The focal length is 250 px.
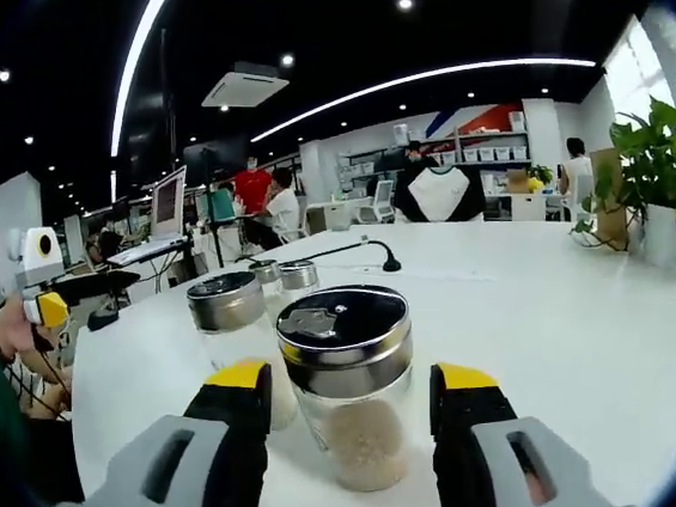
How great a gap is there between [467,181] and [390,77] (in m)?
3.291

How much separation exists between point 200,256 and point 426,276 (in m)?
2.021

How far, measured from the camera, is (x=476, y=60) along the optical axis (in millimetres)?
2391

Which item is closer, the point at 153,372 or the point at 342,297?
the point at 342,297

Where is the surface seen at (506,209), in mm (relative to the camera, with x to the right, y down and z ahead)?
(2385, -626, 2975)

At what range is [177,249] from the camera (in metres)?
0.697

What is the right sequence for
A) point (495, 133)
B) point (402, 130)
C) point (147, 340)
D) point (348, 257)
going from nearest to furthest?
point (147, 340)
point (348, 257)
point (495, 133)
point (402, 130)

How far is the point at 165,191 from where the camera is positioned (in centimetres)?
77.9

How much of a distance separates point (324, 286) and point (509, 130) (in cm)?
497.5

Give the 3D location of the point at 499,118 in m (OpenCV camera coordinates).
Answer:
(3.028, -2.576, 3.569)

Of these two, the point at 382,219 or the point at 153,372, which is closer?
the point at 153,372

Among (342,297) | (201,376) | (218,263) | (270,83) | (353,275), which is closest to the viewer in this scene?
(342,297)

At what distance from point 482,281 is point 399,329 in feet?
1.184

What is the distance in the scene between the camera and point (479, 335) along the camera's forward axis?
0.237 metres

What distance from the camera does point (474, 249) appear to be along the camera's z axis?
1.804 ft

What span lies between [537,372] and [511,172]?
2796 millimetres

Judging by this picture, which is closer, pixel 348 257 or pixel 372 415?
pixel 372 415

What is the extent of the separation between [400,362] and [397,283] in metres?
0.359

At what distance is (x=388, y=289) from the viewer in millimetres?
107

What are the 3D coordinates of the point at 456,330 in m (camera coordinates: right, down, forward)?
(0.135, 0.089, 0.257)

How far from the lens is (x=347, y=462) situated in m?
0.091

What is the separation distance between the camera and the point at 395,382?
8.0 cm

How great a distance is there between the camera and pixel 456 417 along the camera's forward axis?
0.061 meters
